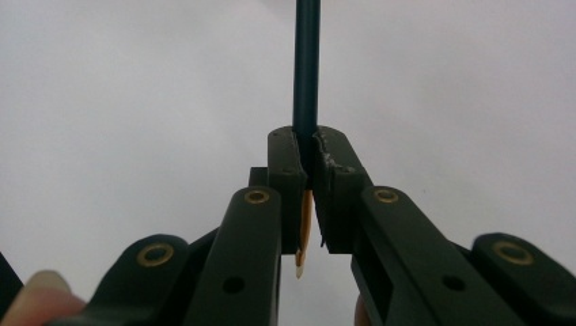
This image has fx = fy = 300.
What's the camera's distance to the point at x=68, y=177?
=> 19.5 cm.
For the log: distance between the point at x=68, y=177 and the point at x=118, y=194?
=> 3.8 cm.
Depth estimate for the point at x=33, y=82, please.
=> 20.8 cm.
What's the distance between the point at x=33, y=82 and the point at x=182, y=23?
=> 11.4 cm.
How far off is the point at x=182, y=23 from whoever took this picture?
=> 20.8 cm.
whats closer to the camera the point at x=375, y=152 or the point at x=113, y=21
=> The point at x=375, y=152.
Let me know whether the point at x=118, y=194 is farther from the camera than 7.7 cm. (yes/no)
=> Yes.
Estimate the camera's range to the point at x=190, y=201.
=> 18.7 cm.
